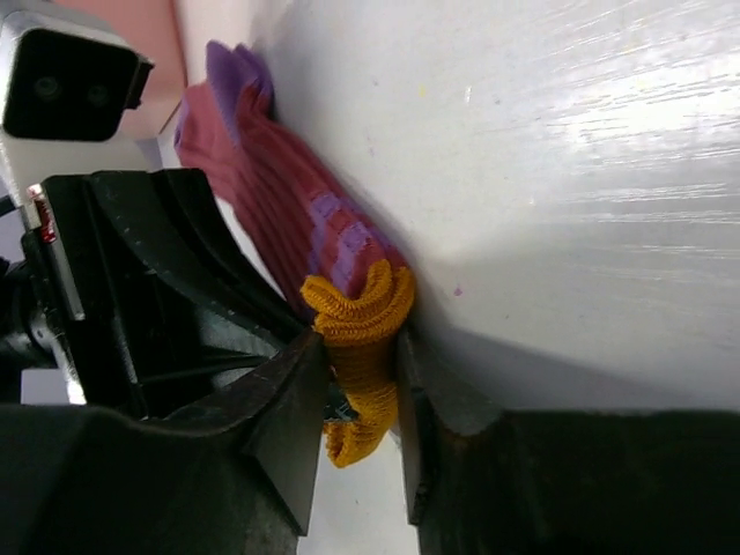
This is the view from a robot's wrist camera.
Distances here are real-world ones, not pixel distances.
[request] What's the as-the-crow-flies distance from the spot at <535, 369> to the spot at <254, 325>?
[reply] around 9.5 cm
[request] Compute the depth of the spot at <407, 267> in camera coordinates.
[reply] around 14.0 cm
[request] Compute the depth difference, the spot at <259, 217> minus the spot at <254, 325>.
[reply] around 4.0 cm
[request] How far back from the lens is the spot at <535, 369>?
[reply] around 10.3 cm
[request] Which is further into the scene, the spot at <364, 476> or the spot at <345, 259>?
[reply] the spot at <364, 476>
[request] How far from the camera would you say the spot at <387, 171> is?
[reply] around 13.9 cm
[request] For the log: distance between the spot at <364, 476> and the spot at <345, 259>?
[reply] around 11.9 cm
